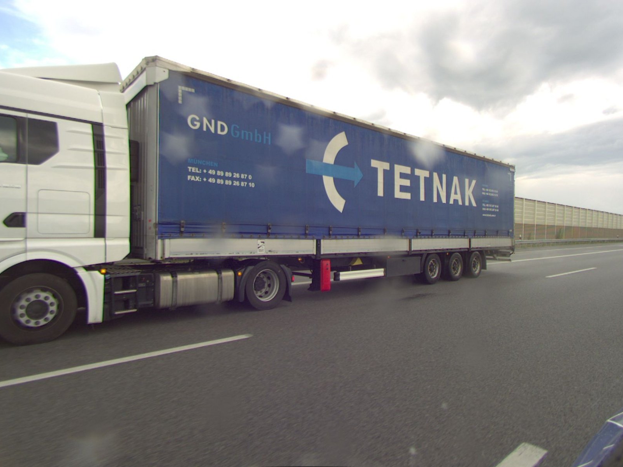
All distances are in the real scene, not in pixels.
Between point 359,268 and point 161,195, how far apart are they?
4950 millimetres

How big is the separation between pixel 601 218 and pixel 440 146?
3045 inches

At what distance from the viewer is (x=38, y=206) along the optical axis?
505cm

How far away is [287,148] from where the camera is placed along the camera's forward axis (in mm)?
7634

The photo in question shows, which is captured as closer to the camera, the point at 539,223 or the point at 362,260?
the point at 362,260

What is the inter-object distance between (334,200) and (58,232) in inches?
203

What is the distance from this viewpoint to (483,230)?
42.8 ft

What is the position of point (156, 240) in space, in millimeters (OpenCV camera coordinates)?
(-2433, 107, 6057)

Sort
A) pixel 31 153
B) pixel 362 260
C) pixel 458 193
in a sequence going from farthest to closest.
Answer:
pixel 458 193 > pixel 362 260 > pixel 31 153

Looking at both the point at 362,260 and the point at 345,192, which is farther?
the point at 362,260

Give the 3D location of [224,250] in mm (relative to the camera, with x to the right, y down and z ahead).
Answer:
(-1503, 278, 6696)

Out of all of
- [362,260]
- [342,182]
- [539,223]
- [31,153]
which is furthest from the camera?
[539,223]

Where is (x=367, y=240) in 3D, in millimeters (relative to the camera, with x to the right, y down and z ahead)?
(1350, 157, 9232)

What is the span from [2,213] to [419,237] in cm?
892

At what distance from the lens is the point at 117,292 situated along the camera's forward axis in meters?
5.63

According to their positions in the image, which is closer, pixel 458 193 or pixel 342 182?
pixel 342 182

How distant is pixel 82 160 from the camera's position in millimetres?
5333

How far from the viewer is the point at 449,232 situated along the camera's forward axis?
456 inches

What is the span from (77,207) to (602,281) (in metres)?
13.8

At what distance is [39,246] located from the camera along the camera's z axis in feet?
16.5

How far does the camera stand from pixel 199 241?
254 inches

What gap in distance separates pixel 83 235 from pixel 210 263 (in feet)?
9.89

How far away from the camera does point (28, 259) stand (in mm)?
4971
